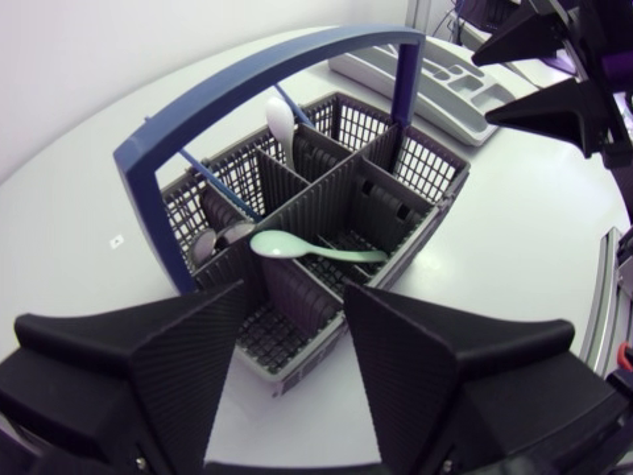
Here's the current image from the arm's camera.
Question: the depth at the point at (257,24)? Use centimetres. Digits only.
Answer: 62.9

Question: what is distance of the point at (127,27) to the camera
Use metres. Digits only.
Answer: 0.398

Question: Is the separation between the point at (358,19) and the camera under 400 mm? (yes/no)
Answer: no

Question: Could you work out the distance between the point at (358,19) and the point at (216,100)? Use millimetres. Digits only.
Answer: 1100

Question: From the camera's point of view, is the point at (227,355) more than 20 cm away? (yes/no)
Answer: no

